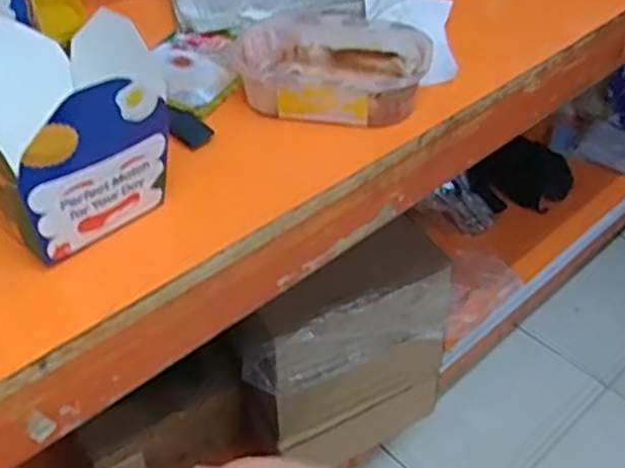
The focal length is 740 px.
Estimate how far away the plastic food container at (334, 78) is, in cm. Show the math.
Edge pixels: (236, 51), (427, 71)
True span ~ 15.2 cm
Apparent span = sqrt((427 - 236)**2 + (71 - 51)**2) = 192 px
Depth = focal length * true span / apparent span = 740 * 15.2 / 192 = 58.6 cm
